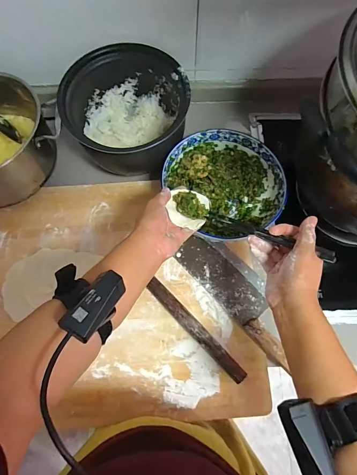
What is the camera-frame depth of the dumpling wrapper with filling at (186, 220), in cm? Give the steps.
Edges: (166, 207), (205, 219)
Physical size parallel to the image plane ≈ 6.6 cm
Size in the image = √((205 − 166)² + (219 − 207)²) = 41 px
Focal length ≈ 300 px
Depth = focal length × physical size ÷ size in the image = 300 × 6.6 ÷ 41 = 48.3 cm
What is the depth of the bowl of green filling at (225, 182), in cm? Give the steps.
Edges: (161, 185), (286, 185)
Physical size parallel to the image plane ≈ 24.4 cm
Size in the image = 286 − 161 = 125 px
Depth = focal length × physical size ÷ size in the image = 300 × 24.4 ÷ 125 = 58.6 cm
